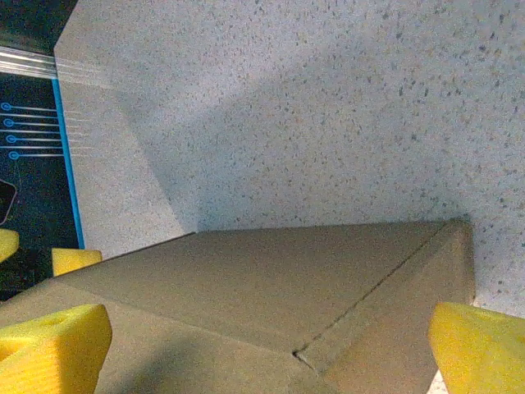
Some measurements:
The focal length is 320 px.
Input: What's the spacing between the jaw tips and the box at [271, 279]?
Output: 53 mm
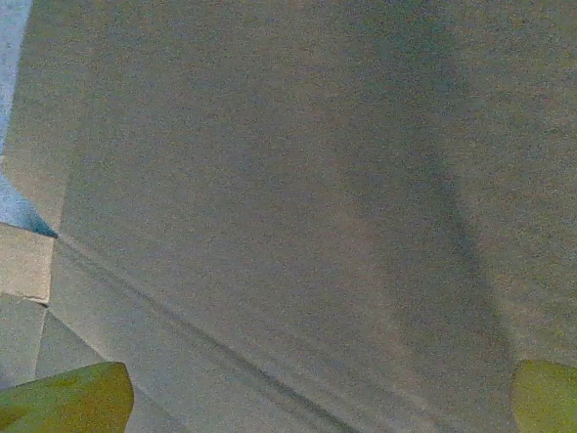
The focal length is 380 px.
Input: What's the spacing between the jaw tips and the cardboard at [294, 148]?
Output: 87 mm
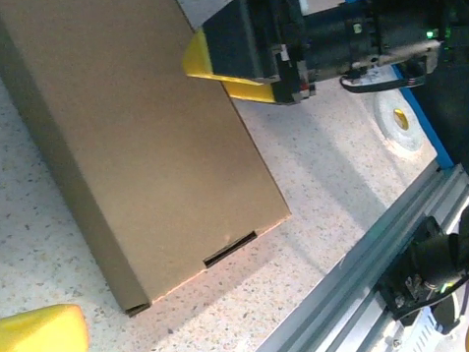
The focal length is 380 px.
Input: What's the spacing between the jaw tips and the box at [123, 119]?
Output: 239 mm
